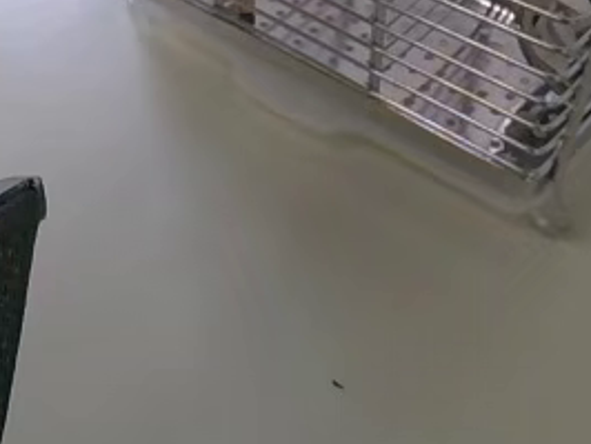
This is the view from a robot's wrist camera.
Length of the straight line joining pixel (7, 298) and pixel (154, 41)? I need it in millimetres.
Estimated: 278 millimetres.
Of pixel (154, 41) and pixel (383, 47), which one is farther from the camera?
Pixel (154, 41) is further away.
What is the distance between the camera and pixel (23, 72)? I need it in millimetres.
That's 341 millimetres.
